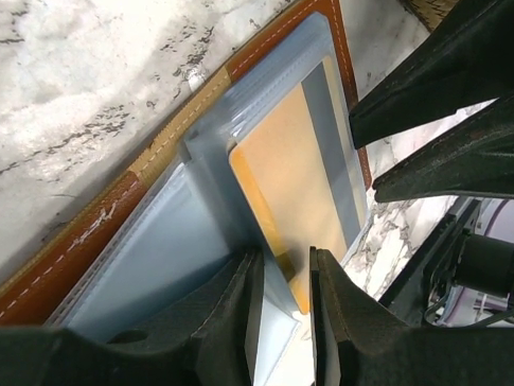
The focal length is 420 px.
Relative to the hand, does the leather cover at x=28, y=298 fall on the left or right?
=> left
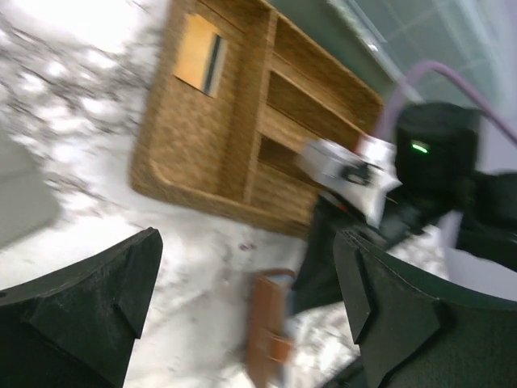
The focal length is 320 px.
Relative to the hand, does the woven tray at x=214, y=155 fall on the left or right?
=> left
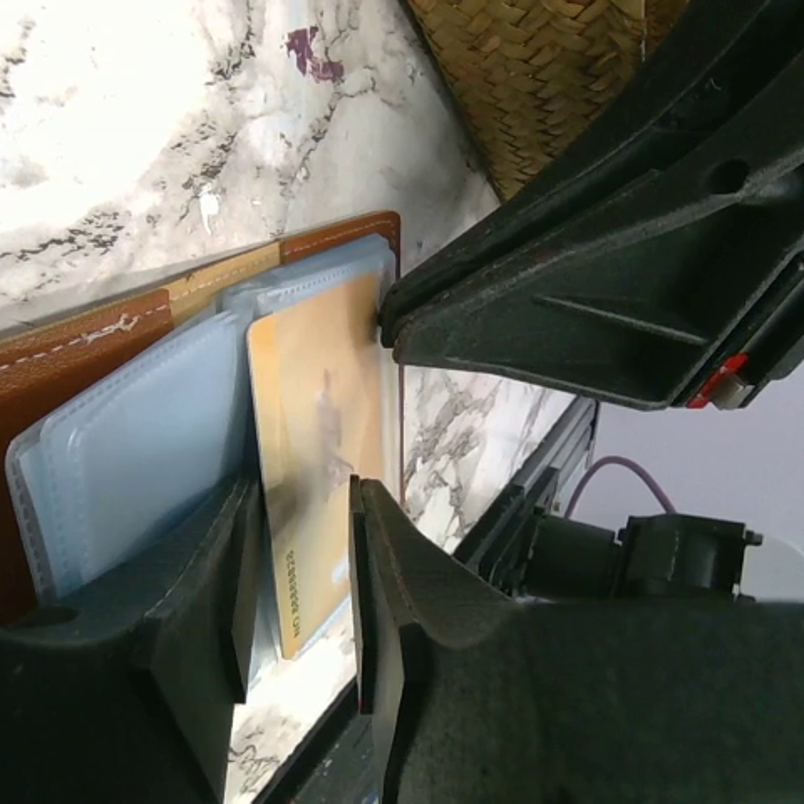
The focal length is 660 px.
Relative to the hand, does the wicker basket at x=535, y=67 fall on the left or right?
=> right
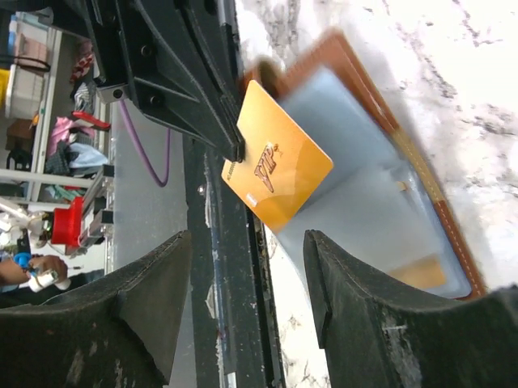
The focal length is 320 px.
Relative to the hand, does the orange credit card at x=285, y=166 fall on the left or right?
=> right
